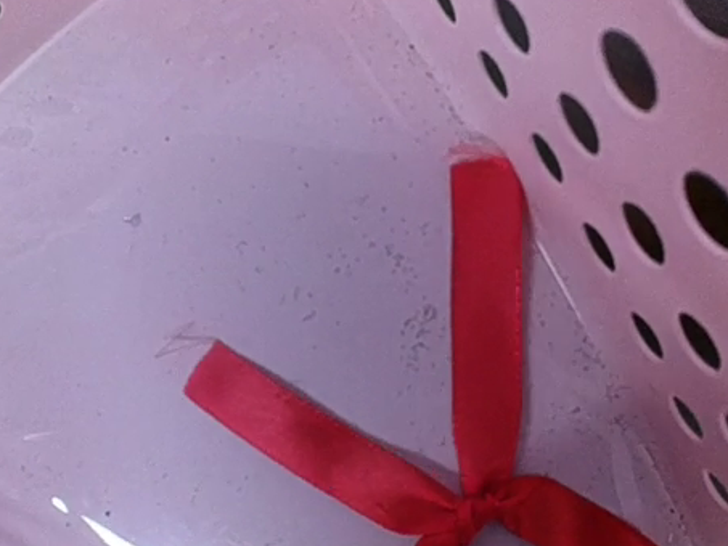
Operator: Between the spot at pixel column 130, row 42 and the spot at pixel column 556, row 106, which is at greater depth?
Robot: The spot at pixel column 130, row 42
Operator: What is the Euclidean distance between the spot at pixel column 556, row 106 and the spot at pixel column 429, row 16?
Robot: 3.3 centimetres
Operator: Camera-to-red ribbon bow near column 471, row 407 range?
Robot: 9.3 centimetres
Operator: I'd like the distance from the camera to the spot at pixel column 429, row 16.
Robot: 8.4 centimetres
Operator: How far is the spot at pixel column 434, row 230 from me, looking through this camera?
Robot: 9.6 centimetres
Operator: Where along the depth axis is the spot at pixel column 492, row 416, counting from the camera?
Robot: 9.2 centimetres
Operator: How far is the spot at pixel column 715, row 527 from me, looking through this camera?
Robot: 7.5 centimetres
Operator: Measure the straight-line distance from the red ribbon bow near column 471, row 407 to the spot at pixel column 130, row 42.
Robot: 10.3 centimetres
